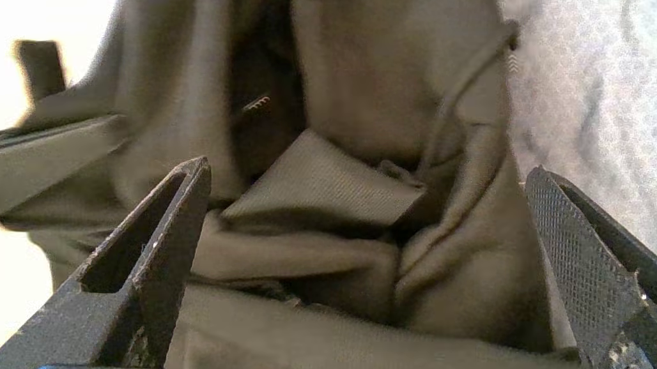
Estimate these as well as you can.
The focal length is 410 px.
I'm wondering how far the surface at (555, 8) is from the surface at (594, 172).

9.4 cm.

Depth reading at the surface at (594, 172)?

21.5 cm.

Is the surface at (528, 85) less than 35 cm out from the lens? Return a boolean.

True

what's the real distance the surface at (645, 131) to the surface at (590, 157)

2.7 cm.

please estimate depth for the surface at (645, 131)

20.5 cm.

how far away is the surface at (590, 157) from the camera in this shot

21.6 cm.

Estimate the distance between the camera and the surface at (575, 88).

22.2 cm.

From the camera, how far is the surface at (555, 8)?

22.7 cm.

